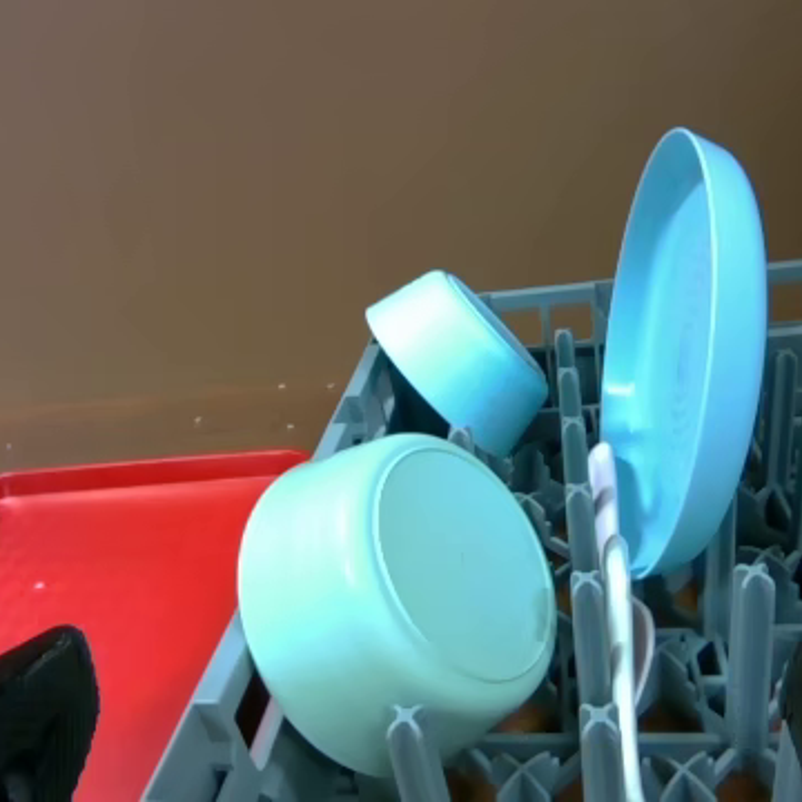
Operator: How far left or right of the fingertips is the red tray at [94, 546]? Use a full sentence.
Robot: The sideways correction needed to align the end effector with the red tray at [94, 546] is 22.1 centimetres to the left.
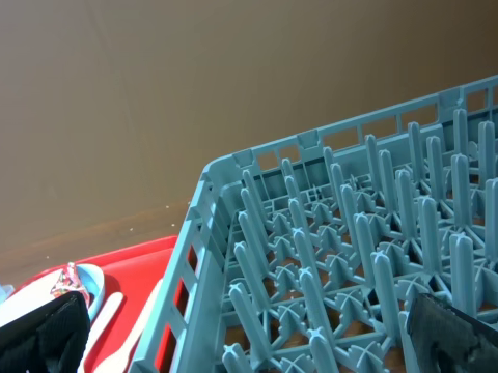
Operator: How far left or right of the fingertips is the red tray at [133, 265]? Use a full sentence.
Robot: The sideways correction needed to align the end effector with the red tray at [133, 265] is 17.2 centimetres to the left.
